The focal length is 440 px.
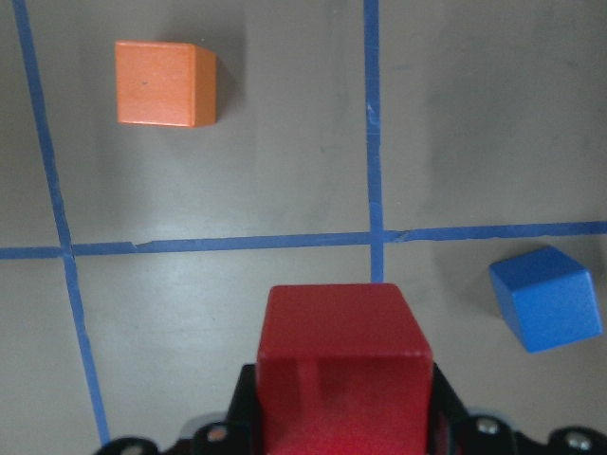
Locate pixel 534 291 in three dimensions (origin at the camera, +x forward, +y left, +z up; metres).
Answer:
(0.281, -0.145, -0.043)

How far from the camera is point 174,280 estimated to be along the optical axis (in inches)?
13.82

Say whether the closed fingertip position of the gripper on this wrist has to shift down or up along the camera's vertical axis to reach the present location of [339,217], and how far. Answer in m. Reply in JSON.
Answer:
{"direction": "up", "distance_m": 0.065}

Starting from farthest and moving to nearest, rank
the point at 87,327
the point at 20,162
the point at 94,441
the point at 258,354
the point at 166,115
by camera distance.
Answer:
the point at 94,441 → the point at 87,327 → the point at 20,162 → the point at 166,115 → the point at 258,354

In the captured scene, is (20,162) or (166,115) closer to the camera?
(166,115)

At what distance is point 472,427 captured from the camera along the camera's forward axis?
109 mm

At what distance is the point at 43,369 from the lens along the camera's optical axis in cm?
38.2

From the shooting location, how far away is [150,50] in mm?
259

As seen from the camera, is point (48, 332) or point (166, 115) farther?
point (48, 332)

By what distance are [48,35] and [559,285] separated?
0.385m

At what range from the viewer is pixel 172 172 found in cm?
32.8

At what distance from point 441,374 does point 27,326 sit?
1.202 feet

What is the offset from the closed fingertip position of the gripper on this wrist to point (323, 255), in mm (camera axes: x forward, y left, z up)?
(177, 0, 36)

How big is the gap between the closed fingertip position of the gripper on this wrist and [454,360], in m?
0.226

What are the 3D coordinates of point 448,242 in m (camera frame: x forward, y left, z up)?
(0.327, -0.104, -0.013)

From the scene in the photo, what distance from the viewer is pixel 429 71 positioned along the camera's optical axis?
0.297m

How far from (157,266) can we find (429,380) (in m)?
0.274

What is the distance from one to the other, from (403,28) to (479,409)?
304 millimetres

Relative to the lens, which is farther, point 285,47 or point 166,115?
point 285,47

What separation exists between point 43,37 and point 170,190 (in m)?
0.137

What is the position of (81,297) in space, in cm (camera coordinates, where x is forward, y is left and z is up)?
(36.1, 18.8, -6.0)

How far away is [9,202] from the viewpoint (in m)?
0.343

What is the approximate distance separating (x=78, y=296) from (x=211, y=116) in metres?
0.190

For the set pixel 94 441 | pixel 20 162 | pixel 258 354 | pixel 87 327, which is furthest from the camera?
pixel 94 441

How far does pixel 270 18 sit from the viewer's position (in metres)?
0.295

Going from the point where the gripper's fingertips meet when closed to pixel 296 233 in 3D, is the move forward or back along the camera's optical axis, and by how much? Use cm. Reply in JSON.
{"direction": "forward", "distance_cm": 17.4}

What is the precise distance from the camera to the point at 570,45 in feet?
0.941
